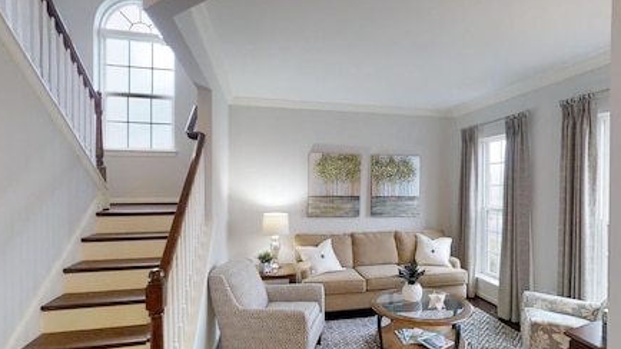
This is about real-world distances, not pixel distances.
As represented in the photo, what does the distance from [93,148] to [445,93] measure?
12.4 feet

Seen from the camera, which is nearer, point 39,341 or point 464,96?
point 39,341

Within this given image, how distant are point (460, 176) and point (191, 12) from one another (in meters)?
4.09

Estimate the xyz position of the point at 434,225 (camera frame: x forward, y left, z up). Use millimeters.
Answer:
(5251, -1887, -766)

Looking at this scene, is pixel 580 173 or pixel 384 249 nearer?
pixel 580 173

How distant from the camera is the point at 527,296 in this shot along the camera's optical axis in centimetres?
290

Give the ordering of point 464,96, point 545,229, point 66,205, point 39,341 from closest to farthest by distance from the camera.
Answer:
point 39,341
point 66,205
point 545,229
point 464,96

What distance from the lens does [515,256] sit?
378 cm

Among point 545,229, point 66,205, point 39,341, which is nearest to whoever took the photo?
point 39,341

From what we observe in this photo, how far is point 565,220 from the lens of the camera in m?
3.11

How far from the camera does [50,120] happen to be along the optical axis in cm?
272

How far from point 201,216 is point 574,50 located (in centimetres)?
341

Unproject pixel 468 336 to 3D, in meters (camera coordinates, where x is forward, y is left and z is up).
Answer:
(3.40, -1.59, -1.62)

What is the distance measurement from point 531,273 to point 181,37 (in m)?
3.89

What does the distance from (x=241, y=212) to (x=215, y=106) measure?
1.74 metres

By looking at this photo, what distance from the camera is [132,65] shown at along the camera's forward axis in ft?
15.1

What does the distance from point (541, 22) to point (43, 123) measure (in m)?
3.47

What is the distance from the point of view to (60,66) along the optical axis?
2.93 metres

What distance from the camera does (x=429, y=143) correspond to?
5.24 m

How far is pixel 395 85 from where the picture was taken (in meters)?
4.07

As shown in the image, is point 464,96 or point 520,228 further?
point 464,96

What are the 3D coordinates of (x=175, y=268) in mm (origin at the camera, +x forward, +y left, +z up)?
(2196, 770, -550)

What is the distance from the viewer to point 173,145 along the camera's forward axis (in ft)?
15.1
